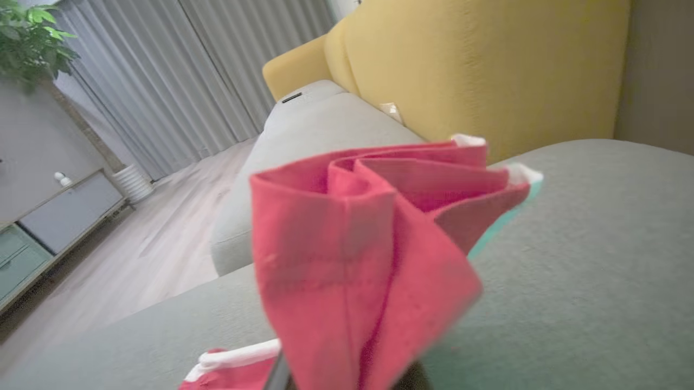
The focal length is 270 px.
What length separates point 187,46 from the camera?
2.919 meters

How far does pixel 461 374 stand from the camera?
0.168 m

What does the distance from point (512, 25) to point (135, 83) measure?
3974 mm

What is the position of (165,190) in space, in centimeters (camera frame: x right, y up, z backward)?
(-192.2, 27.4, -280.1)

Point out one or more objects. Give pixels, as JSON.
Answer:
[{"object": "bunched red fabric", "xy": [352, 244]}]

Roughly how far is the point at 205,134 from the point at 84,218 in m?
1.710

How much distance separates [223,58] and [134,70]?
1.005 metres

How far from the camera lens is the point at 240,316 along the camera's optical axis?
0.942ft

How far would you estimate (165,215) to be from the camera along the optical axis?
2.073 metres

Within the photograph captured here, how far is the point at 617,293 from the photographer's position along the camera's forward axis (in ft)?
0.563

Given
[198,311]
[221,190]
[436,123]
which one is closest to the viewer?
[198,311]

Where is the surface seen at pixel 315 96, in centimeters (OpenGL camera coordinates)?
(-18.7, 71.9, -158.7)

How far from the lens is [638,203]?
0.224 meters

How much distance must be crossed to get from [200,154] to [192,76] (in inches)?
36.44

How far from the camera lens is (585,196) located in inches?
9.93

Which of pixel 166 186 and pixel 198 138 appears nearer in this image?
pixel 166 186

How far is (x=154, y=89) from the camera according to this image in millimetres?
3069

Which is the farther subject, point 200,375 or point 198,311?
point 198,311
